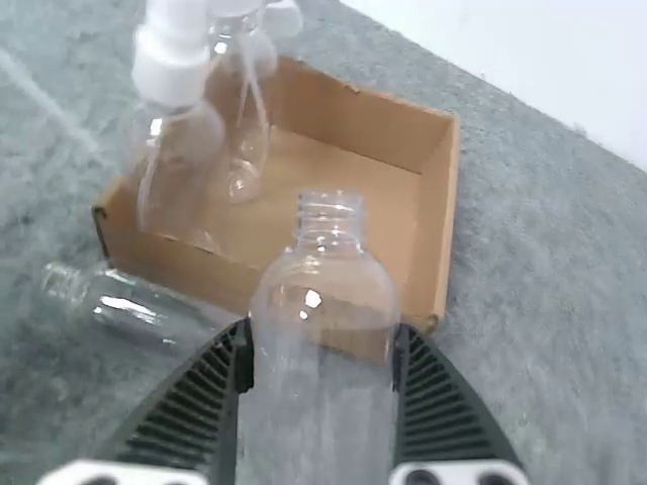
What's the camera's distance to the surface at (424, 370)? Looks like 10.5 cm.
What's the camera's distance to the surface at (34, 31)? Looks like 33.6 cm.
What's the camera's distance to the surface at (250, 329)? Looks like 12.7 cm.
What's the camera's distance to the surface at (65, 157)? Looks like 27.5 cm.
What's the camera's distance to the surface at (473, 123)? Looks like 34.0 cm.
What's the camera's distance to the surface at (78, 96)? Looks like 30.6 cm.
